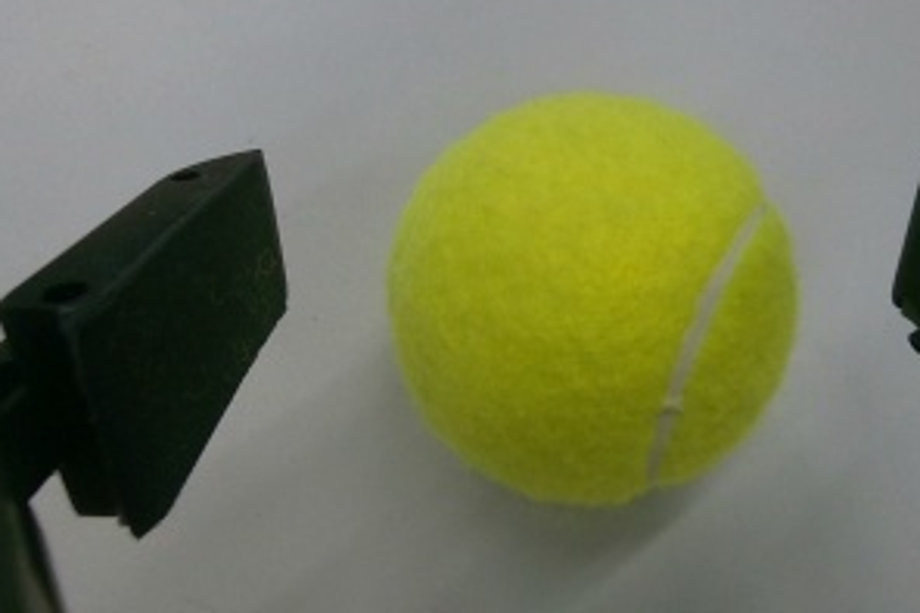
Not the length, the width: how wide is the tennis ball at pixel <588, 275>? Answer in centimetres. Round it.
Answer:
About 6cm across.
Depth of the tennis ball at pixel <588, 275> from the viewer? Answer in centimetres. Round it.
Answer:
I'd say 8cm.
